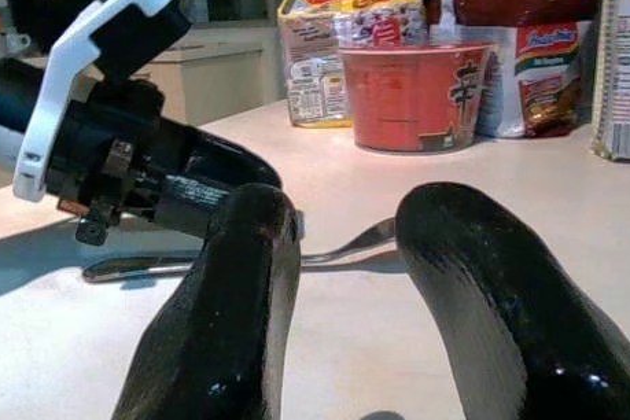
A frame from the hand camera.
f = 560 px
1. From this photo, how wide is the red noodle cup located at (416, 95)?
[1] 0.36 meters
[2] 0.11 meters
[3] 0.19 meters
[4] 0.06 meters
[2] 0.11 meters
